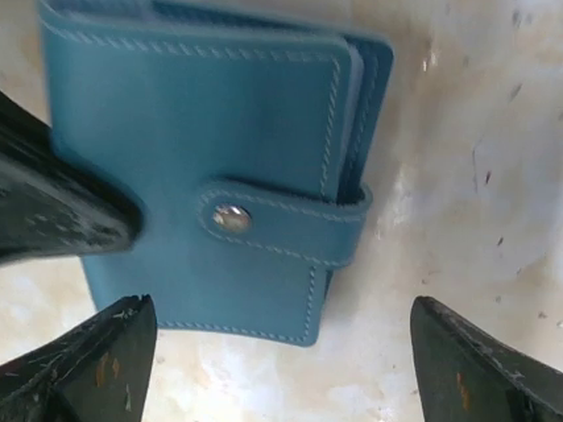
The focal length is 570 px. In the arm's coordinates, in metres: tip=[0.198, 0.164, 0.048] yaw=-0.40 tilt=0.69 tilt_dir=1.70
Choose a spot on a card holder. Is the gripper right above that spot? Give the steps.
Card holder: pixel (216, 99)
Where the gripper would land: (301, 284)
Error right in the picture ≈ -0.012 m
Error up in the picture ≈ 0.052 m
Picture right, in the arm's axes = (cos(yaw), sin(yaw)) = (cos(-0.40), sin(-0.40)) = (0.921, -0.389)
Picture up, in the arm's axes = (-sin(yaw), cos(yaw)) = (0.389, 0.921)
Move = error right × picture right + error up × picture up = -0.012 × (0.921, -0.389) + 0.052 × (0.389, 0.921) = (0.009, 0.053) m
Goal = tip + move = (0.198, 0.164) + (0.009, 0.053) = (0.207, 0.217) m
Distance to move = √(0.009² + 0.053²) = 0.054 m
Lined up (within 0.02 m)? 0.054 ≥ 0.02, so no
